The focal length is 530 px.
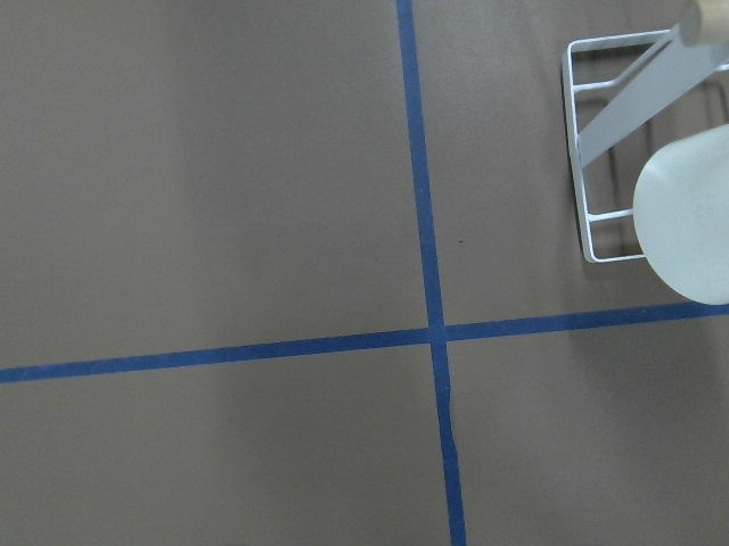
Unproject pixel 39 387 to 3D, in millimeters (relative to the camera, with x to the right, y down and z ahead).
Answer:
(-224, 80, 360)

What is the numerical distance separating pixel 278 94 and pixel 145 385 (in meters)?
0.21

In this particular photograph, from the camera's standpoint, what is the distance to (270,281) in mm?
342

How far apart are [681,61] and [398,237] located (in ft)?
0.60

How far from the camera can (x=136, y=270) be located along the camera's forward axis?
35.3 cm

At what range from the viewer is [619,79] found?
30.7 centimetres

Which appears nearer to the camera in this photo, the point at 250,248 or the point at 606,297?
the point at 606,297

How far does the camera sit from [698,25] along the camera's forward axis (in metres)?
0.15

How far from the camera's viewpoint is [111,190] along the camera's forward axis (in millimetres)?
357

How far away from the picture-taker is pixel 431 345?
1.080 feet

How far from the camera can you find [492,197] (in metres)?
0.33

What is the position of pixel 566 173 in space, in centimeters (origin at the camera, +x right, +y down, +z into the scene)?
(12.2, -6.0, 32.1)

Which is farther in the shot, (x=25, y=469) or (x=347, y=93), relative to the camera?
(x=25, y=469)

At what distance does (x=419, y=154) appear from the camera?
1.090ft

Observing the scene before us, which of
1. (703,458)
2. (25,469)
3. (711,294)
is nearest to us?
(711,294)

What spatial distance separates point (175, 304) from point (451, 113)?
8.57 inches

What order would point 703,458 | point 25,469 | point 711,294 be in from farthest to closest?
1. point 25,469
2. point 703,458
3. point 711,294

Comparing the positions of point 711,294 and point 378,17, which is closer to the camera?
point 711,294

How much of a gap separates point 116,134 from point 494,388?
300 millimetres

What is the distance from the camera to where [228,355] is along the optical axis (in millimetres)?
345

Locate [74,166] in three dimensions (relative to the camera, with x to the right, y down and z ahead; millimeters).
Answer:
(-199, -72, 360)

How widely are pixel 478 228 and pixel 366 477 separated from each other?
172mm
